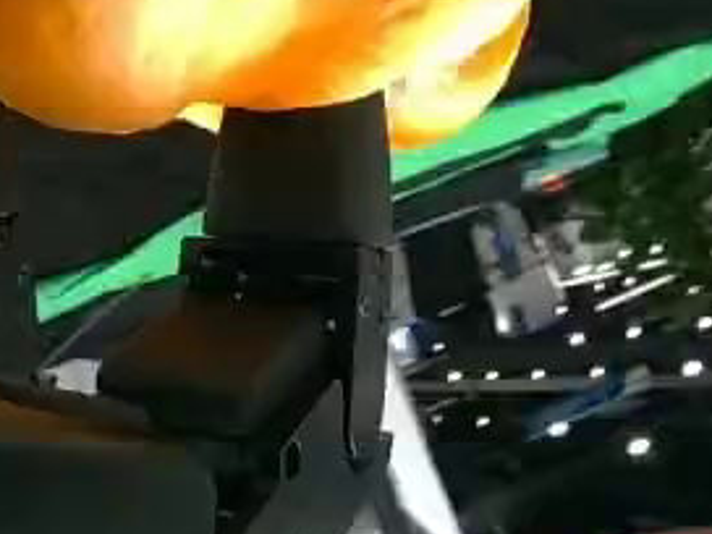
What distance is the surface at (694, 32) from the camera at?
[a] 0.5m
[b] 1.0m
[c] 0.7m
b
Find the depth of the surface at (613, 192).
[a] 10.0m
[b] 21.7m
[c] 2.1m
[d] 4.6m
d
Compare the surface at (647, 90) with the surface at (569, 496): which one is closer to the camera?
[a] the surface at (647, 90)
[b] the surface at (569, 496)
a
What is the distance between the camera and the surface at (632, 375)?
[a] 5.0m
[b] 8.0m
a
Checking: how far is the surface at (134, 200) from my camera right now?
[a] 0.8m
[b] 1.8m
a
